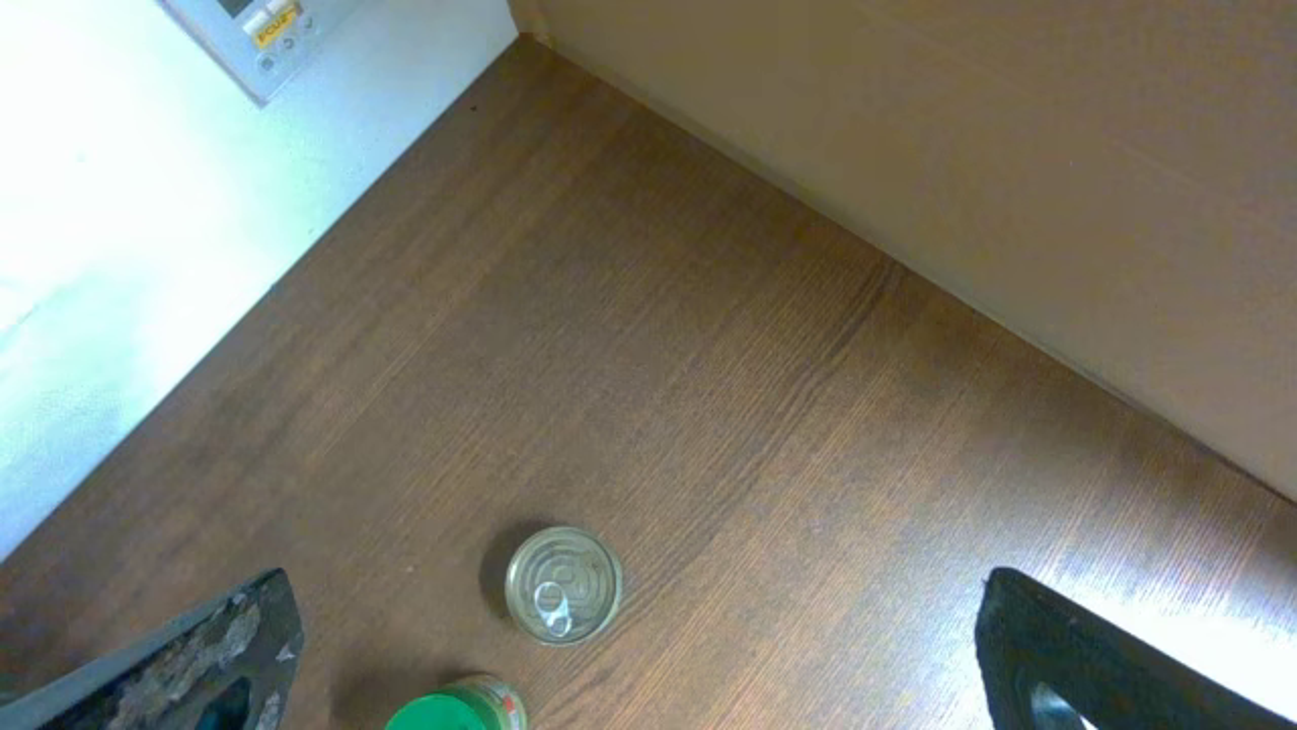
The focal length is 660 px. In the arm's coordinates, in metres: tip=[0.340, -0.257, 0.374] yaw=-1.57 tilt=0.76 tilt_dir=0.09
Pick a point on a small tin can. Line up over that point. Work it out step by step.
Small tin can: pixel (562, 585)
Going straight down, the gripper lands at: (690, 591)
Gap right in the picture ≈ -0.084 m
Gap up in the picture ≈ 0.004 m
Picture right, in the arm's axes = (cos(yaw), sin(yaw)) = (cos(-1.57), sin(-1.57)) = (0.001, -1.000)
Picture up, in the arm's axes = (-sin(yaw), cos(yaw)) = (1.000, 0.001)
Move = gap right · picture right + gap up · picture up = -0.084 · (0.001, -1.000) + 0.004 · (1.000, 0.001) = (0.004, 0.084) m
Goal = tip + move = (0.340, -0.257) + (0.004, 0.084) = (0.344, -0.173) m
Distance to move = √(0.004² + 0.084²) = 0.084 m
Lined up before moving (within 0.02 m)? 0.084 ≥ 0.02, so no
